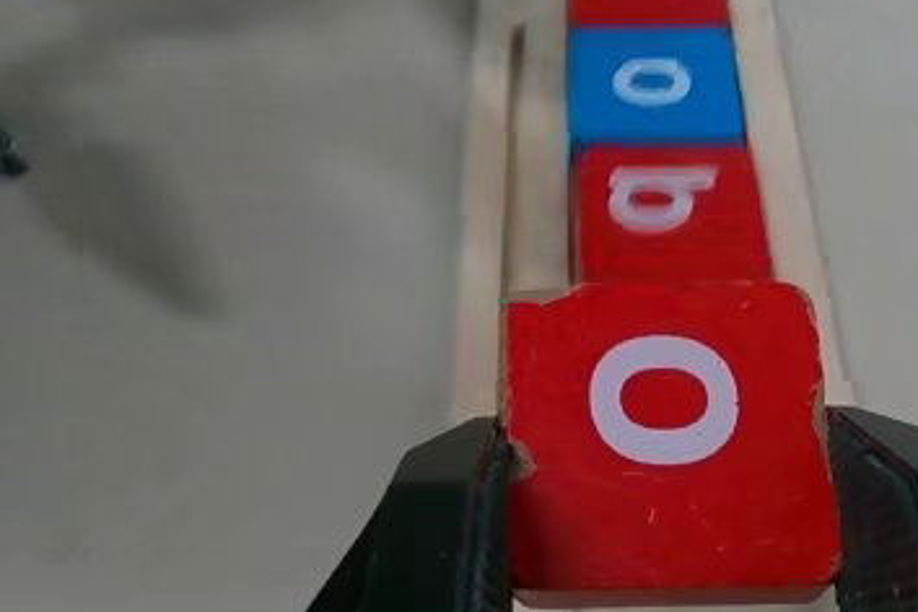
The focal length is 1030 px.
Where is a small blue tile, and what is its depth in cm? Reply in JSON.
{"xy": [647, 86], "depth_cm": 19.0}
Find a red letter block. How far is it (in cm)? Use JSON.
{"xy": [665, 403], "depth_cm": 9.6}
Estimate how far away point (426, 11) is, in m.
0.219
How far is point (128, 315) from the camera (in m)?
0.172
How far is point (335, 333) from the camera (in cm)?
16.9
